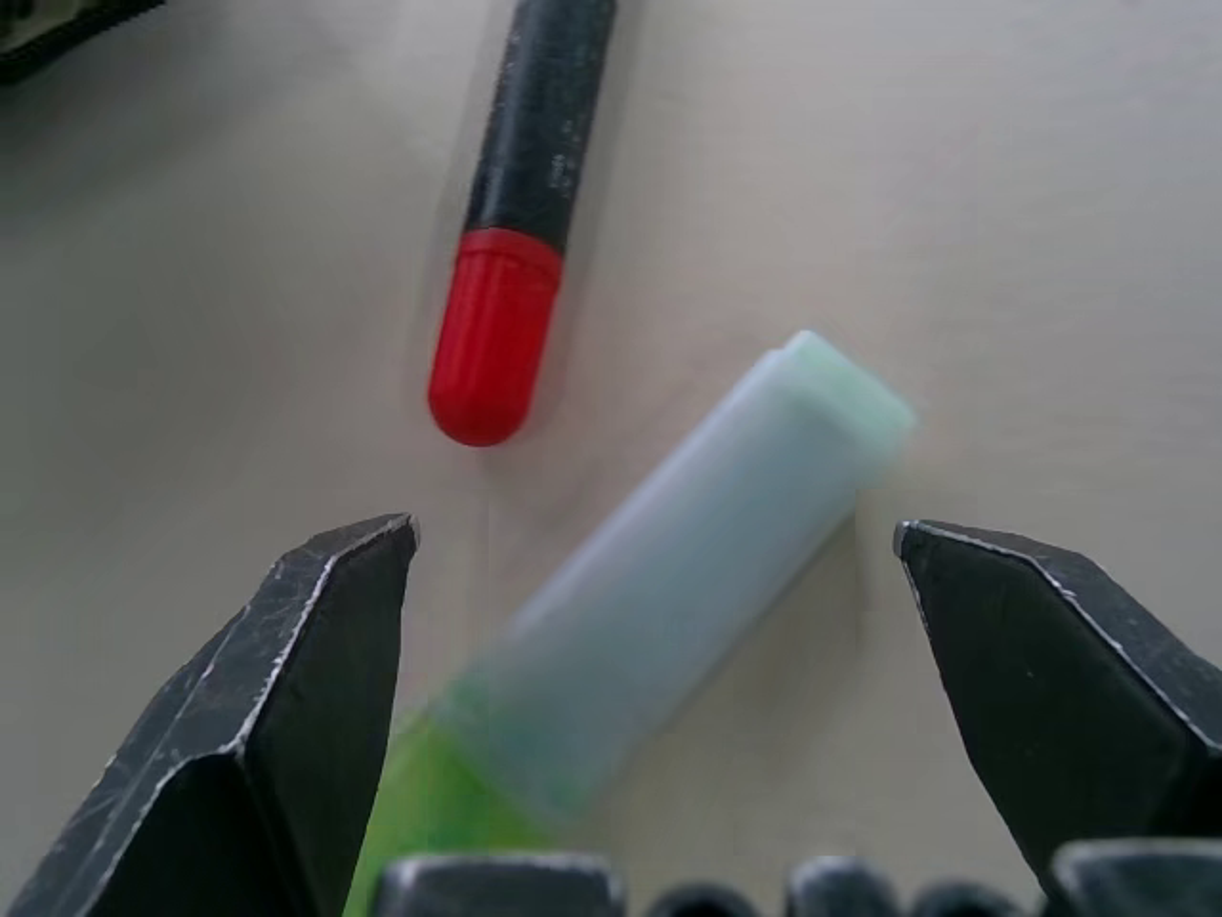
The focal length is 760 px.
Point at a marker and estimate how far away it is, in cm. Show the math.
Location: (524, 191)
Edges: (470, 208), (567, 228)
Span in the image = sqrt((567 - 470)**2 + (228 - 208)**2) = 99 px
Actual span ~ 1.6 cm
Depth = focal length * actual span / span in the image = 760 * 1.6 / 99 = 12.3 cm
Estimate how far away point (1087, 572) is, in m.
0.073
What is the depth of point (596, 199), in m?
0.130
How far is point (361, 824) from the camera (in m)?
0.074
